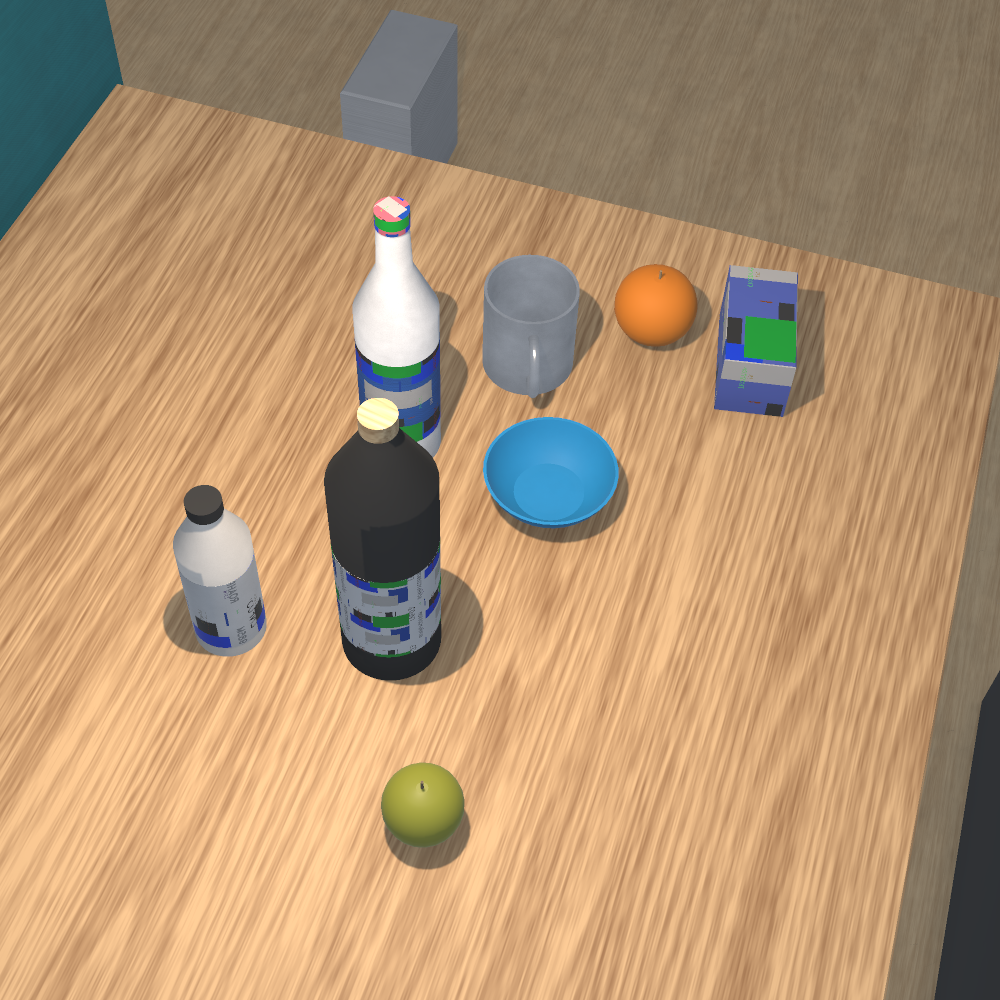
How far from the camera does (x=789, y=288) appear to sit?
59.79 inches

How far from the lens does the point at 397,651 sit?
1.292m

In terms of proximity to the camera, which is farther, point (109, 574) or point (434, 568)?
point (109, 574)

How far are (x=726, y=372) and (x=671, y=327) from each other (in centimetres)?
8.1

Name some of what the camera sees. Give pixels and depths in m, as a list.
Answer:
- bowl [550, 472]: 1.465 m
- bottle [385, 546]: 1.166 m

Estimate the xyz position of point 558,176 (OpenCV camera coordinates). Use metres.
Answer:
(0.110, -0.606, 2.870)

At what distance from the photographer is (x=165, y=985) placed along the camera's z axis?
117.0 cm

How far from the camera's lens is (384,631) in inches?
49.80

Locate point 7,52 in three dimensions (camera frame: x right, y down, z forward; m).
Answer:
(-0.498, -0.453, 1.551)

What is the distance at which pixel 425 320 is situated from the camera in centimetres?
132.0

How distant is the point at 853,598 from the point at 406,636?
1.366 ft

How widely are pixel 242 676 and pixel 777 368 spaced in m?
0.577

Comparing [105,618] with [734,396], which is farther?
[734,396]

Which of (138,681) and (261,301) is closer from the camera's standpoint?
(138,681)

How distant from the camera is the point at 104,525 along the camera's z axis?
142.0cm

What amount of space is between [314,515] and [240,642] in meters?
0.160

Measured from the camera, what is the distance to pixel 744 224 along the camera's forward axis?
2806 mm

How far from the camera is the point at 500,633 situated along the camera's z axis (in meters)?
1.362
